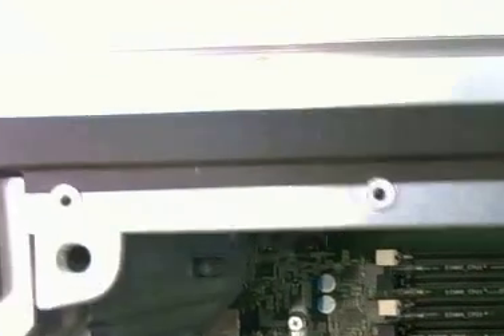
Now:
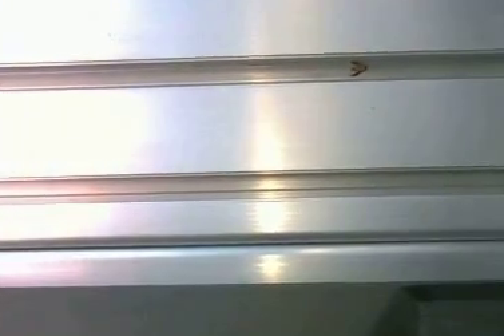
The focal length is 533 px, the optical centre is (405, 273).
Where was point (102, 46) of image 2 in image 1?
[364, 28]
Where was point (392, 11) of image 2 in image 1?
out of view
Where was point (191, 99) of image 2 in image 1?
[427, 68]
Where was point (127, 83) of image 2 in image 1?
[380, 56]
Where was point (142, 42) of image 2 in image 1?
[393, 25]
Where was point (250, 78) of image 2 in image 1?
[471, 52]
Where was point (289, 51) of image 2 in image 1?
[502, 33]
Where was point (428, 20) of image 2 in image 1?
out of view
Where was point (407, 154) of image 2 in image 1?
out of view
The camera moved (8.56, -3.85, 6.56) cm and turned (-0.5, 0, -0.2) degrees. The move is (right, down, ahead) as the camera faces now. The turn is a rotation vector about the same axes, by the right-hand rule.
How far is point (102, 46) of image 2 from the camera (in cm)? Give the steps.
Match in image 1: (364, 28)
Lens distortion: too large to triangulate
Depth by eye ≈ 18.1 cm
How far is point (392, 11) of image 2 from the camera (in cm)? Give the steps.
Match in image 1: out of view, so can't triangulate
Depth by eye ≈ 18.0 cm
